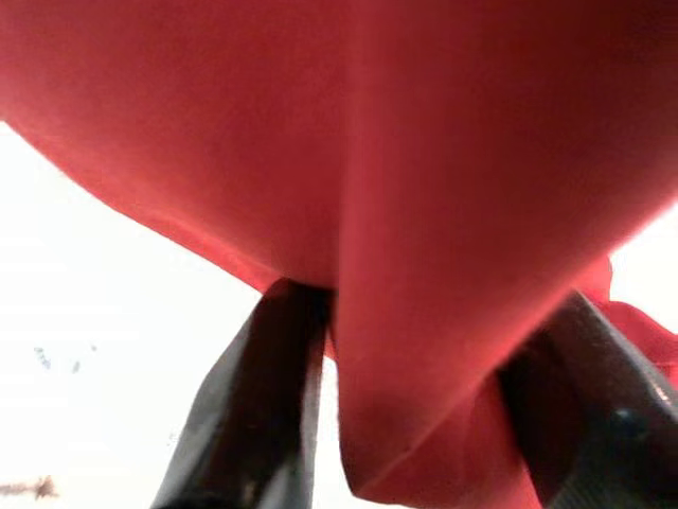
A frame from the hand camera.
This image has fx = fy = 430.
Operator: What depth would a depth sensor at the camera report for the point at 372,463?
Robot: approx. 6.7 cm
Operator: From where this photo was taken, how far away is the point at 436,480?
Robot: approx. 6.6 cm
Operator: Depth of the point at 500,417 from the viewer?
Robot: approx. 7.0 cm
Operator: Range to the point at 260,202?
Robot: approx. 6.5 cm
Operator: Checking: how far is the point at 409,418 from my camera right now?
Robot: approx. 6.4 cm
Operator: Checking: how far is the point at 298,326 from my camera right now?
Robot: approx. 6.5 cm
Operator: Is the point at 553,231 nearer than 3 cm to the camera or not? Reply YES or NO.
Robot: NO
